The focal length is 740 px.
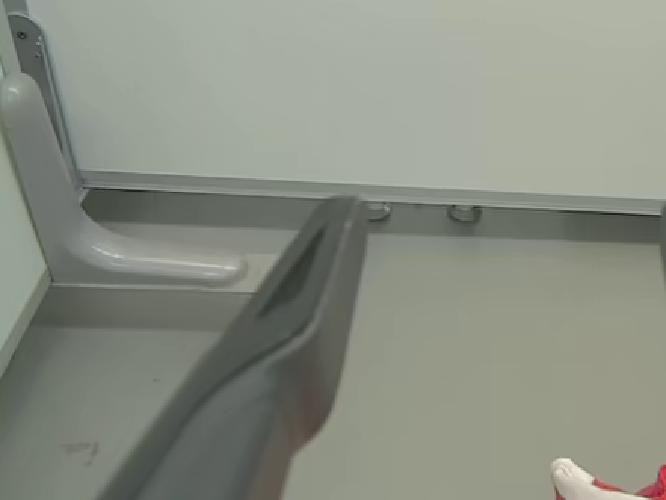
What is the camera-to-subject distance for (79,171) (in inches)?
29.56

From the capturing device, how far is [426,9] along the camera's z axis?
2.005 ft

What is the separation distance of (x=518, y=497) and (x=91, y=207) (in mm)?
530

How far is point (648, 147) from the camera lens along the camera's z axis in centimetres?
68.6

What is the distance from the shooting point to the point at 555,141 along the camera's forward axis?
69.0cm

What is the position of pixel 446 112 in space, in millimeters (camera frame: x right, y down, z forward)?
(106, -129, 678)

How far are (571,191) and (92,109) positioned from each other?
0.46 metres

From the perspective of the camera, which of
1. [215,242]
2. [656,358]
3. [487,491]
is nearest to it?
[487,491]

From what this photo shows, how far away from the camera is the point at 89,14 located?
0.64m

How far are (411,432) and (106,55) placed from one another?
0.41m

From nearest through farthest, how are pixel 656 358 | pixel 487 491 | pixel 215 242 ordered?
1. pixel 487 491
2. pixel 656 358
3. pixel 215 242

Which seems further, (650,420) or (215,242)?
(215,242)

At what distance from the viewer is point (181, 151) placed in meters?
0.73

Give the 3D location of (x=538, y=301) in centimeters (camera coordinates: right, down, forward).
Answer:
(20.9, 5.3, 73.5)

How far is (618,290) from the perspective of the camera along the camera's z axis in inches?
29.18

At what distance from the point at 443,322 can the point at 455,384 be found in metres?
0.07

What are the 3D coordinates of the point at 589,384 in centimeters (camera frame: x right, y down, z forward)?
(23.4, 12.5, 65.5)

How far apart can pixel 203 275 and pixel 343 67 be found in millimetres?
215

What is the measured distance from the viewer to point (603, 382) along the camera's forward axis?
2.157ft

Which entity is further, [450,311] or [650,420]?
[450,311]

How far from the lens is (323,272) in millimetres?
90

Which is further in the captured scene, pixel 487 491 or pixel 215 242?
pixel 215 242

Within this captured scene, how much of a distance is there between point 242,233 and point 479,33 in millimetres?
334
